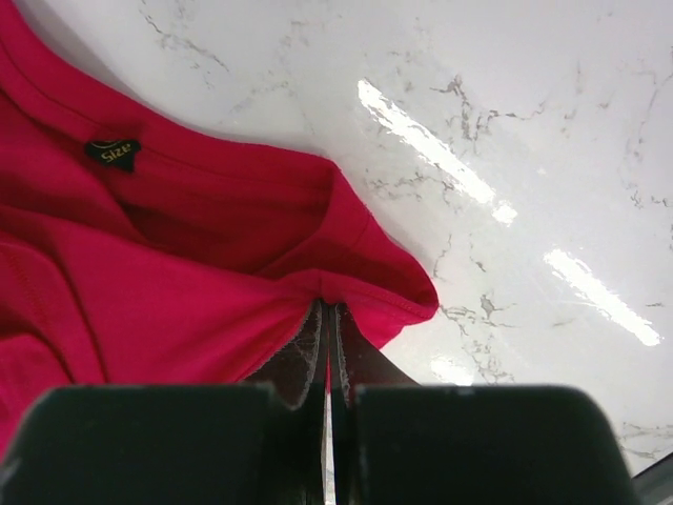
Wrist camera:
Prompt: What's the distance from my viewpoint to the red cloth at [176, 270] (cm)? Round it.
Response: Approximately 16 centimeters

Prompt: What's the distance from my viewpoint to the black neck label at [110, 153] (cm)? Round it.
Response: Approximately 15 centimeters

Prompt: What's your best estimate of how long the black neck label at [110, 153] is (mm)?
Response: Approximately 17 millimeters

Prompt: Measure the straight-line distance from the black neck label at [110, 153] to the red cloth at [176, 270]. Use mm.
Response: Approximately 49 millimeters

